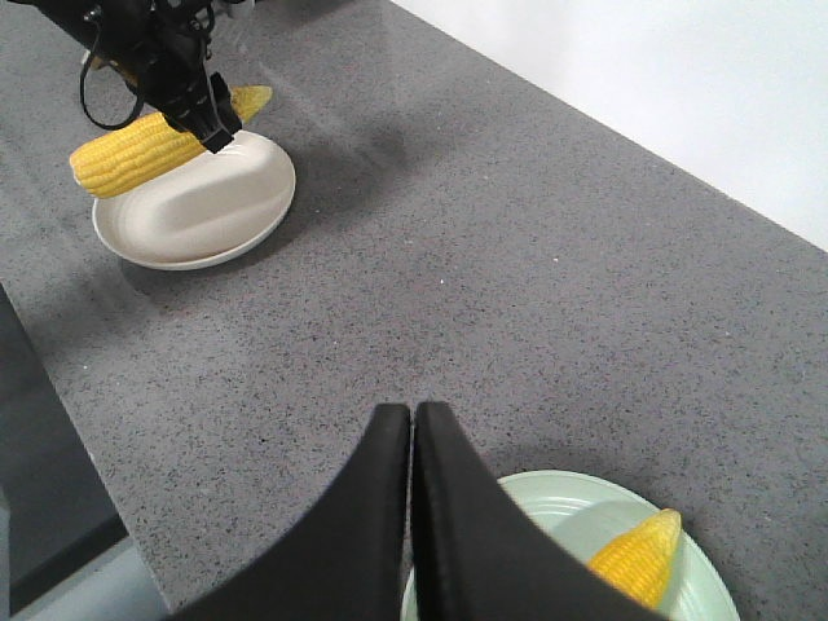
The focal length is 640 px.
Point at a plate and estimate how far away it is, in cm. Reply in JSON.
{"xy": [197, 216], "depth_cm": 61.6}
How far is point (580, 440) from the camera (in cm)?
46.1
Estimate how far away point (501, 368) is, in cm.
50.3
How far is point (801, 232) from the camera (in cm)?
57.4
